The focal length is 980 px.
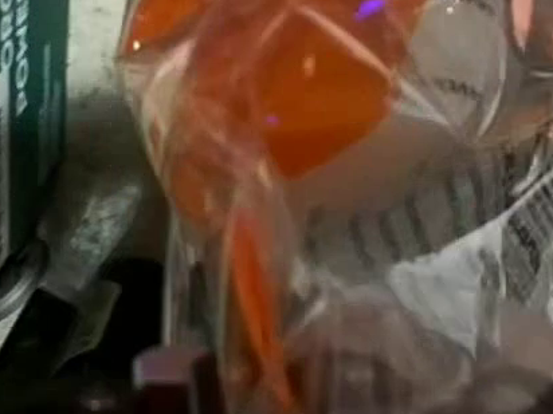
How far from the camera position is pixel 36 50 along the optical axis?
636mm

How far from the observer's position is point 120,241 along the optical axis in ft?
2.562

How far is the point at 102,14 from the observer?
2.290 feet

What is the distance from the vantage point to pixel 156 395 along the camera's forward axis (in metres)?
0.125

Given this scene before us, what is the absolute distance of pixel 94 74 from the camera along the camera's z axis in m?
0.719

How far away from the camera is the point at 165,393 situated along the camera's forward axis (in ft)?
0.413

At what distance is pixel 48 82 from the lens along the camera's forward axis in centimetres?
68.1

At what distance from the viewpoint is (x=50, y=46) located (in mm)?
666

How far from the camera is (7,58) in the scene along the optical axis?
57.0cm
